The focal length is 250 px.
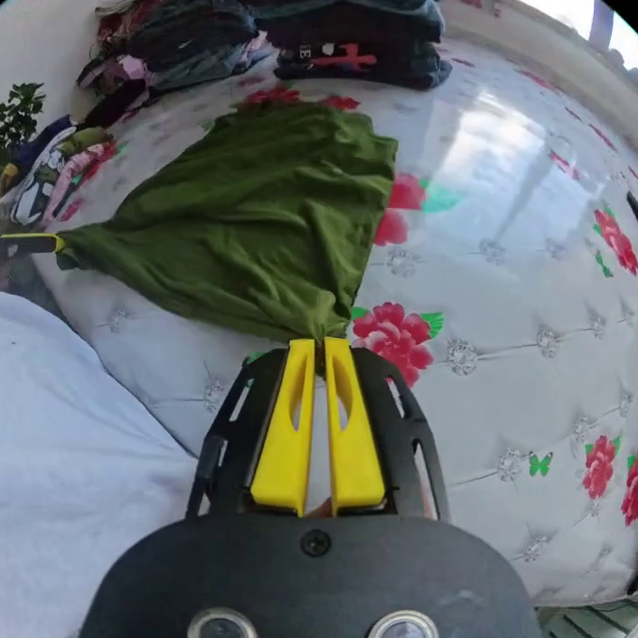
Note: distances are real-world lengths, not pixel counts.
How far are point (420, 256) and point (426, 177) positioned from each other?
166 millimetres

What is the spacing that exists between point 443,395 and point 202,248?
1.212ft

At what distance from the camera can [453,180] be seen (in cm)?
36.3

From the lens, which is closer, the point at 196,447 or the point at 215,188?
the point at 196,447

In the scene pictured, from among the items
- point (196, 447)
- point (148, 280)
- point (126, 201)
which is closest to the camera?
point (196, 447)

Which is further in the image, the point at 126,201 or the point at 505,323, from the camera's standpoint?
the point at 126,201

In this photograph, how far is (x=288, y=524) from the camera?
4.3 centimetres

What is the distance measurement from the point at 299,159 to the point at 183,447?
18.09 inches

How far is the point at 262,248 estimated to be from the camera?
1.063ft

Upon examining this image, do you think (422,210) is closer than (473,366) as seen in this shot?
No

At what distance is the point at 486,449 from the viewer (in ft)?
0.750

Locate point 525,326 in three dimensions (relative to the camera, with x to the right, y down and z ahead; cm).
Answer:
(27.2, 0.3, 27.2)

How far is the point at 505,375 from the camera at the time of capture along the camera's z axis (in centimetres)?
25.5

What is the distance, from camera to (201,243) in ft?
1.128

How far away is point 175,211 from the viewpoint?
36.4cm

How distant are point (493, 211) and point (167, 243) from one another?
0.522m

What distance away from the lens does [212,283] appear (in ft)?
1.037

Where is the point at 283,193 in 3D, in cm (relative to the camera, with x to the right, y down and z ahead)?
(-5.1, -18.7, 35.4)

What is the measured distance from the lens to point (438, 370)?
0.265 metres

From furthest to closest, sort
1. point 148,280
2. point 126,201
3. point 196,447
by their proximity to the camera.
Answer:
point 126,201, point 148,280, point 196,447

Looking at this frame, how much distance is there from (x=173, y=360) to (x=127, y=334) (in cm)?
10.7

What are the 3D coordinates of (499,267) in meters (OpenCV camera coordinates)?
(0.250, -0.076, 0.302)

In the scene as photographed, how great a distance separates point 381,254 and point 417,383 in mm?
166
